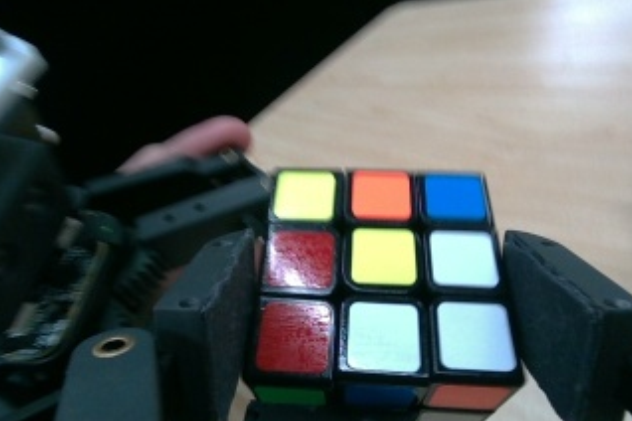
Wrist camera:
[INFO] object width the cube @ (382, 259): 0.05 m
